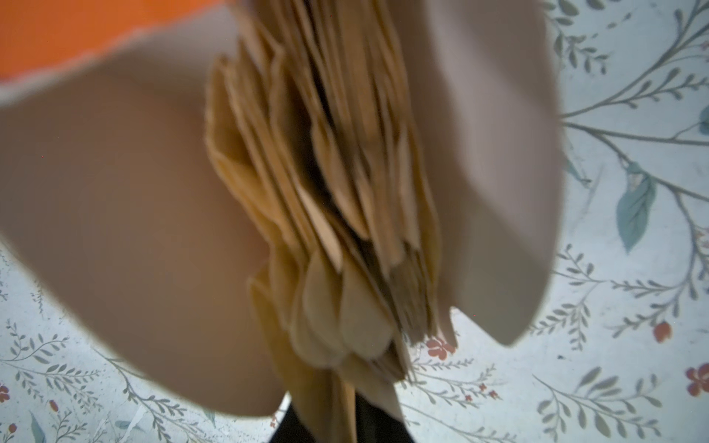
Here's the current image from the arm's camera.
- Depth-wise, how much farther is the surface at (92,367) than the surface at (540,342)?
- 43 millimetres
- please estimate depth for the surface at (582,342)
- 130 millimetres
- Tell me the distance from the viewpoint to the surface at (548,365).
- 134 millimetres
- Camera-to-surface at (603,346) range?
- 129 millimetres
- How far does the surface at (563,363) lie from the point of view of this shot?
- 133 millimetres
- So how far is the surface at (563,363) from the surface at (603,346)?
- 21 millimetres
